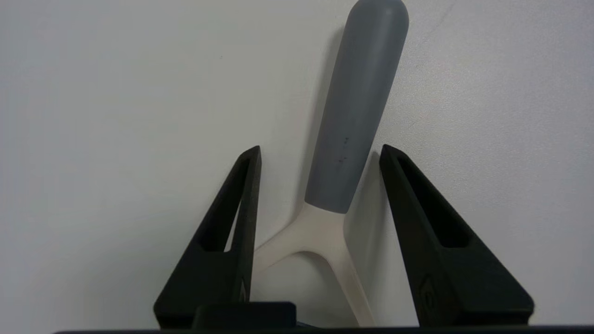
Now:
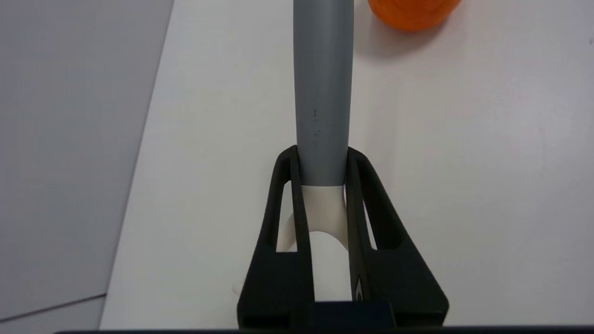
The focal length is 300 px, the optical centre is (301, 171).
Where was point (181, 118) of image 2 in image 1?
out of view
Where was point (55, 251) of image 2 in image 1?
out of view
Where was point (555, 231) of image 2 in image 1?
[478, 30]
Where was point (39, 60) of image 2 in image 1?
out of view
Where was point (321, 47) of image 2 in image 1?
moved
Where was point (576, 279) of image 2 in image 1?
[492, 96]
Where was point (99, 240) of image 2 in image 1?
out of view
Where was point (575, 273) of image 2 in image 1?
[492, 88]
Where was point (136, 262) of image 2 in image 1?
out of view
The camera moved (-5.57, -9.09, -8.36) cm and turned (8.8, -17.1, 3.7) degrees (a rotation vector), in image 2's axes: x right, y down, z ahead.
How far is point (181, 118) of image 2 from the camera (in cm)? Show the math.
Match in image 1: out of view, so can't triangulate
Estimated depth ≈ 31.0 cm
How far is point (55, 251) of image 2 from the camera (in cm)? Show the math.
Match in image 1: out of view, so can't triangulate
Estimated depth ≈ 24.8 cm
